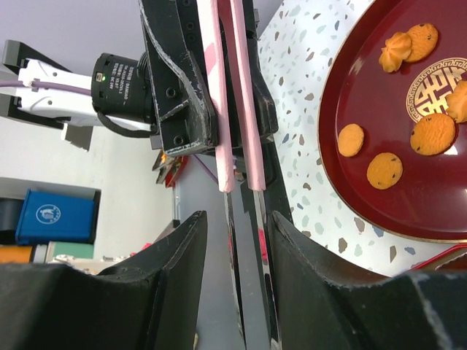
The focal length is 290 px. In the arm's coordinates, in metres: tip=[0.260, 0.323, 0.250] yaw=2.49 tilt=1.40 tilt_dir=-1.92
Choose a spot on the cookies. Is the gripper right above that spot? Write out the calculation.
Cookies: pixel (382, 169)
Spot straight below the gripper: (445, 240)
Gap right in the image ≈ -0.053 m
Gap up in the image ≈ 0.088 m
Image right, in the arm's axes = (cos(yaw), sin(yaw)) = (cos(2.49), sin(2.49)) = (-0.795, 0.606)
Image up, in the arm's axes = (-sin(yaw), cos(yaw)) = (-0.606, -0.795)
Move = gap right × image right + gap up × image up = -0.053 × (-0.795, 0.606) + 0.088 × (-0.606, -0.795) = (-0.011, -0.102) m
New position = tip + move = (0.260, 0.323) + (-0.011, -0.102) = (0.249, 0.221) m
Length of the move = √((-0.011)² + (-0.102)²) = 0.103 m
Lined up (within 0.02 m)? 0.103 ≥ 0.02, so no
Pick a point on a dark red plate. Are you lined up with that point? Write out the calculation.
Dark red plate: pixel (343, 87)
Spot straight below the gripper: (445, 240)
Gap right in the image ≈ -0.092 m
Gap up in the image ≈ 0.226 m
Image right, in the arm's axes = (cos(yaw), sin(yaw)) = (cos(2.49), sin(2.49)) = (-0.795, 0.606)
Image up, in the arm's axes = (-sin(yaw), cos(yaw)) = (-0.606, -0.795)
Move = gap right × image right + gap up × image up = -0.092 × (-0.795, 0.606) + 0.226 × (-0.606, -0.795) = (-0.064, -0.235) m
New position = tip + move = (0.260, 0.323) + (-0.064, -0.235) = (0.196, 0.088) m
Length of the move = √((-0.064)² + (-0.235)²) = 0.244 m
Lined up (within 0.02 m)? 0.244 ≥ 0.02, so no
